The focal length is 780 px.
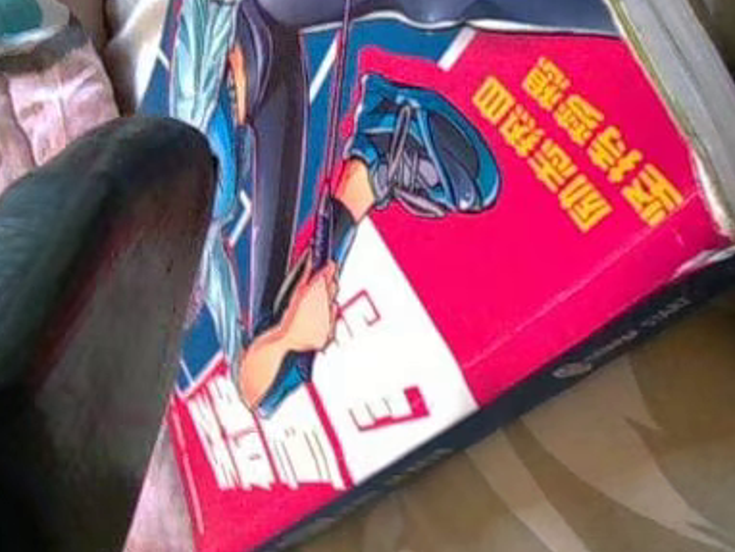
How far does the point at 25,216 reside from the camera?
0.068 meters

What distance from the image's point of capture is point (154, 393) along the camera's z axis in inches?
3.34

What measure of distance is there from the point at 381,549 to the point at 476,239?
95 mm

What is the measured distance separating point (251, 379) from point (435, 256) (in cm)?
8.6

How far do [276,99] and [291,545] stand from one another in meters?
0.098

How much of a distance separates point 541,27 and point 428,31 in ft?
0.079

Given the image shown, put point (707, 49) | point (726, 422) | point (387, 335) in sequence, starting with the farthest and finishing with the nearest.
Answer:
point (387, 335)
point (726, 422)
point (707, 49)

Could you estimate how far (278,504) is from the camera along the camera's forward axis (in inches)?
6.69

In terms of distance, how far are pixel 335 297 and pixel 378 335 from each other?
0.053 feet

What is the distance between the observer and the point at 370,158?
120mm

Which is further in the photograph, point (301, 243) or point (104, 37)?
point (104, 37)

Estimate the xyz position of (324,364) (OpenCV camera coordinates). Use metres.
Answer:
(-0.008, 0.016, 0.140)

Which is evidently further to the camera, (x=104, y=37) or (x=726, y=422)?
(x=104, y=37)

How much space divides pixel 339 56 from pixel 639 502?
0.084 meters

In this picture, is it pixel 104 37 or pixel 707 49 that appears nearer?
pixel 707 49

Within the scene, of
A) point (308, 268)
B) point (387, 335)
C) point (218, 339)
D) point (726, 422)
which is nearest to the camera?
point (726, 422)

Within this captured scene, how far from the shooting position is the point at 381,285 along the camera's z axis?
4.68 inches

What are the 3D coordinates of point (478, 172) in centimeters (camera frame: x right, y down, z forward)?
(1.4, -1.3, 9.3)

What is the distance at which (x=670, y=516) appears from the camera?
103 millimetres

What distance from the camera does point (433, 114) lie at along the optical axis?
10.1 centimetres

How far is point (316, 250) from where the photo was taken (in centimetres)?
14.1

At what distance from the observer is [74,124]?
0.964 feet

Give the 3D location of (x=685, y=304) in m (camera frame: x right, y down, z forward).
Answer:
(0.031, 0.003, 0.073)
